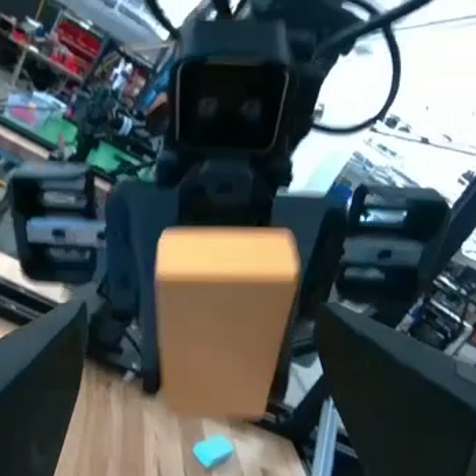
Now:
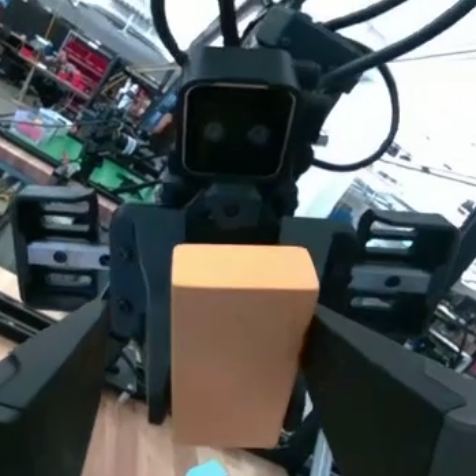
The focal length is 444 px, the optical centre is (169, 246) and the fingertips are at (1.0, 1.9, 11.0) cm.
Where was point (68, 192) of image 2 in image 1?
[64, 170]
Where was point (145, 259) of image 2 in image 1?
[138, 239]
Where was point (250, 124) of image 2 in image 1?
[243, 98]
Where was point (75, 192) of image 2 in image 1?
[71, 170]
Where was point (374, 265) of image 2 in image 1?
[367, 238]
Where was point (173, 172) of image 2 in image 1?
[167, 148]
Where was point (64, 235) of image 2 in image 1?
[62, 211]
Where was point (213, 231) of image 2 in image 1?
[206, 209]
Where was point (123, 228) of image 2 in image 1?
[118, 208]
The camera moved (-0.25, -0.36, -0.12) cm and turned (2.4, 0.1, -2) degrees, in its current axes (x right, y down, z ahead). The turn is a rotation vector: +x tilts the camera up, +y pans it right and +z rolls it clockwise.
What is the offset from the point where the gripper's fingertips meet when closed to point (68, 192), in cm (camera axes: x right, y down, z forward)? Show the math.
In image 1: (64, 170)
Lens distortion: small
Without the rotation = (64, 170) rotated by (-2.4, -0.1, 2) degrees = (66, 185)
Shift in y = 185 − 192 = -7 px, too small to triangulate
Estimated depth ≈ 21.2 cm
Right of the camera = (x − centre x) × depth ÷ focal length = (68 − 169) × 21.2 ÷ 444 = -4.8 cm
Down from the camera = (y − centre y) × depth ÷ focal length = (192 − 246) × 21.2 ÷ 444 = -2.6 cm
From the fingertips = (right, down, depth) − fingertips = (-4.8, -2.6, 21.2) − (1.0, 1.9, 11.0) = (-5.8, -4.5, 10.2) cm
Between the fingers? no
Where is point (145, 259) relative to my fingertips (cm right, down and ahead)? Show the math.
In image 1: (138, 239)
Lens distortion: small
Without the rotation = (138, 239) rotated by (-2.4, -0.1, 2) degrees = (137, 257)
Shift in x = 137 − 145 = -8 px, too small to triangulate
Estimated depth ≈ 18.7 cm
Right of the camera = (x − centre x) × depth ÷ focal length = (145 − 169) × 18.7 ÷ 444 = -1.0 cm
Down from the camera = (y − centre y) × depth ÷ focal length = (259 − 246) × 18.7 ÷ 444 = 0.5 cm
From the fingertips = (right, down, depth) − fingertips = (-1.0, 0.5, 18.7) − (1.0, 1.9, 11.0) = (-2.0, -1.4, 7.7) cm
Between the fingers? no
